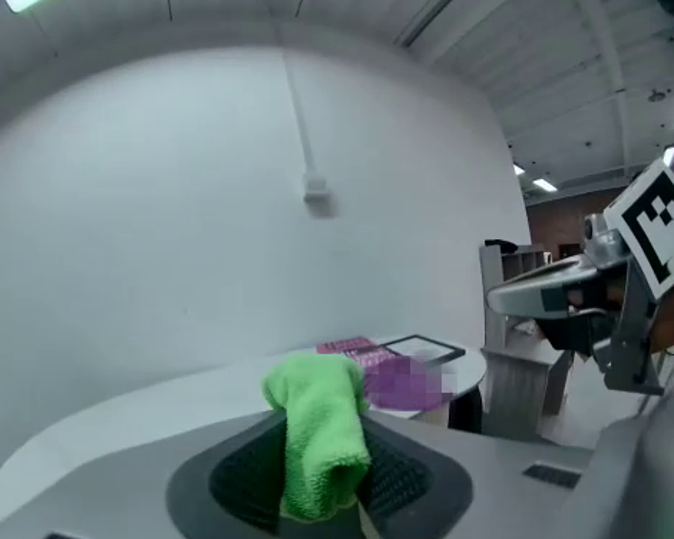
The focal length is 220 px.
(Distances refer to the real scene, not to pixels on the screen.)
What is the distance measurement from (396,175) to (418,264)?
423mm

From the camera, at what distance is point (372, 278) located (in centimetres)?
87.3

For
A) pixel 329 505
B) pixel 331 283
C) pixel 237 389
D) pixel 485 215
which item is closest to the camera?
pixel 329 505

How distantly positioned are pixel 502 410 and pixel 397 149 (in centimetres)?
162.8

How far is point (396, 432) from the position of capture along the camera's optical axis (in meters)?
0.074

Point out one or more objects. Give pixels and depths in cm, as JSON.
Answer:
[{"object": "cloth", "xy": [319, 430], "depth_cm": 8.1}]

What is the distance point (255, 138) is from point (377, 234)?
60.5 centimetres

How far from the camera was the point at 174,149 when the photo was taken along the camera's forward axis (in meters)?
0.611

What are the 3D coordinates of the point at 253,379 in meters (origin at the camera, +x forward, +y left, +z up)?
(0.497, 0.222, -0.289)

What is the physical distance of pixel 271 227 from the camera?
28.68 inches

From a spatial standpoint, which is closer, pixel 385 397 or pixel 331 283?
pixel 385 397

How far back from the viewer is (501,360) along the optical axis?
1.084 m

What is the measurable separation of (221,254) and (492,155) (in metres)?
2.005

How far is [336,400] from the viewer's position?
89 mm

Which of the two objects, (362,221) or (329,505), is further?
(362,221)

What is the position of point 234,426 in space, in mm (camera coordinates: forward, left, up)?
(73, 45, -68)

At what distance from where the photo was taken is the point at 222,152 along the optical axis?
68.3 cm

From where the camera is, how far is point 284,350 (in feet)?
2.280
